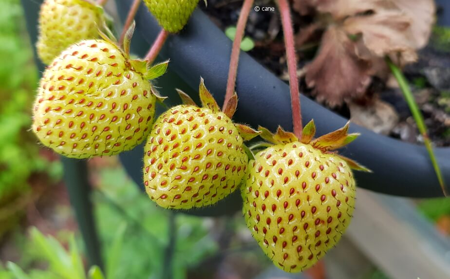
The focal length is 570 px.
Estimate depth: the green strawberry fruit at column 299, row 195. -> Around 11.7 cm
I need to know if the green sepal at column 333, row 139 is closer than 6 cm to the camera. -> Nope
At what distance from the camera does the strawberry calyx at column 318, row 142 appear? -> Around 12.6 cm
which one is more distant the point at column 376, row 117 or the point at column 67, row 13 -> The point at column 376, row 117
how far apart the green sepal at column 333, row 139 and the strawberry calyx at column 318, row 142 -> Around 0.3 cm
What's the z-distance of the point at column 35, row 6 from the camera? -> Around 16.1 cm
Tell me the distance from the camera to the point at column 393, row 89. -> Around 18.3 cm
What's the 3D distance the green strawberry fruit at column 299, row 195 to the point at column 376, row 117? -> Around 6.2 cm
